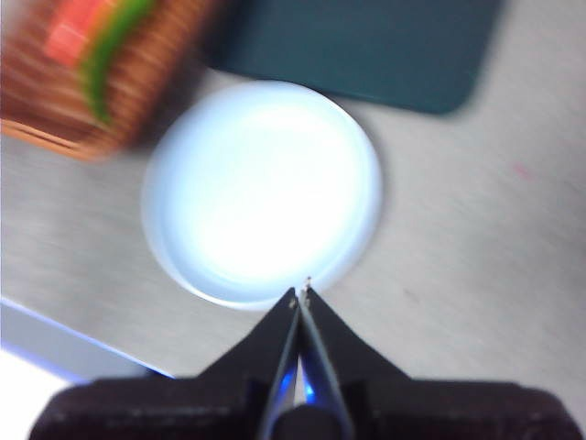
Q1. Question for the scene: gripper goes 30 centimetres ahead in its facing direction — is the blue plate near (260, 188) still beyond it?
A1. No.

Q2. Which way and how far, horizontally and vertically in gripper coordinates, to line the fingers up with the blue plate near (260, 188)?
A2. It's 3.7 centimetres left and 3.8 centimetres down.

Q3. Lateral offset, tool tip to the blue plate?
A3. 3.7 centimetres left, more or less.

